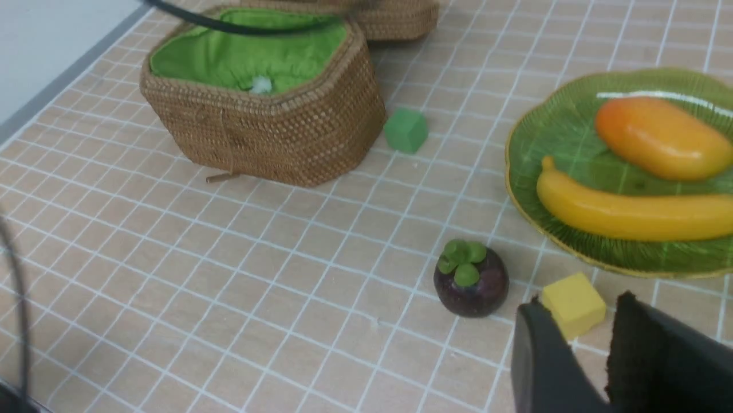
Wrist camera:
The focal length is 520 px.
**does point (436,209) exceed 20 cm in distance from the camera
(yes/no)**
yes

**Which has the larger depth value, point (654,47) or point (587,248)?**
point (654,47)

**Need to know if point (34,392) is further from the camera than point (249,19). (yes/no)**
no

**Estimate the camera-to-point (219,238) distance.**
59.9 cm

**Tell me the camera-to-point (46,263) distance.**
64.4 cm

